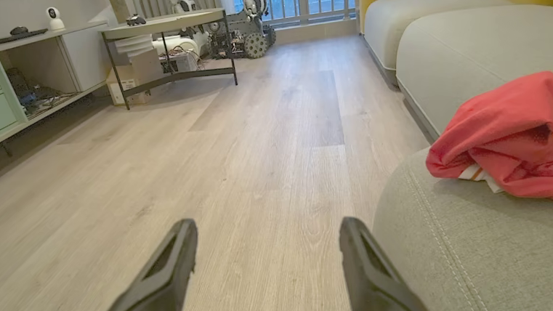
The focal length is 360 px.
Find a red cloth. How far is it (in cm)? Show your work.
Position in the image: (525, 126)
Edges: (516, 195), (545, 72)
Size in pixels = √((545 - 516)² + (195 - 72)²) = 126 px
True size ≈ 11.4 cm
Distance from the camera = focal length × true size / size in pixels = 360 × 11.4 / 126 = 32.6 cm
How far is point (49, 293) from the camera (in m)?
0.90
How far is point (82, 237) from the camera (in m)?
1.09
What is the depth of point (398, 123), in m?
1.47
